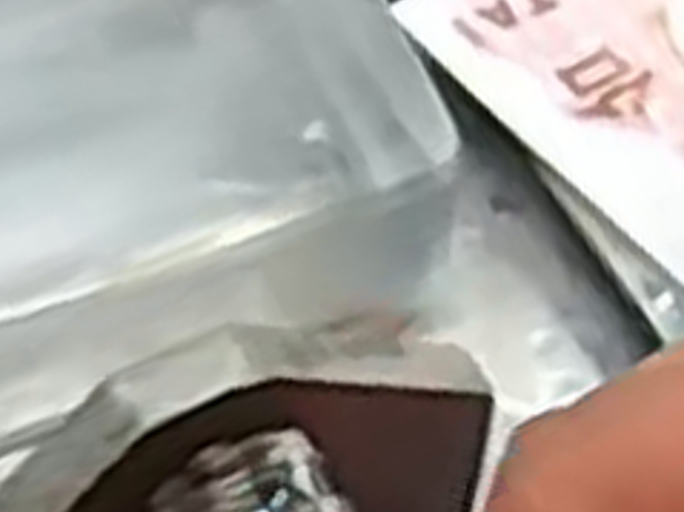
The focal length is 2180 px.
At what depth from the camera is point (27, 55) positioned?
0.414m

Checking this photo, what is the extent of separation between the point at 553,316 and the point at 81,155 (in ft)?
0.334

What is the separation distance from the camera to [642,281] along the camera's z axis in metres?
0.422

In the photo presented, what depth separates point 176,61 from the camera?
1.367ft

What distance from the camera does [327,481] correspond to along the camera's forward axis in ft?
0.956

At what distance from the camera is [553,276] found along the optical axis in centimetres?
44.6

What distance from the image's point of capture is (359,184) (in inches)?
16.02

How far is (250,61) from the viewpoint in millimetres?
419

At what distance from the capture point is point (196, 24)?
1.378 feet

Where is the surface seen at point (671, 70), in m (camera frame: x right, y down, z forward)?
(0.068, -0.038, 0.461)

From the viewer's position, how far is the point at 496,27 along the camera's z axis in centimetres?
45.1

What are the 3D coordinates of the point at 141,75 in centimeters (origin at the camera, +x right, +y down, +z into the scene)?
(-3.8, -3.4, 41.5)

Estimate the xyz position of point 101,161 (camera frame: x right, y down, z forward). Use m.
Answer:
(-0.045, -0.018, 0.407)
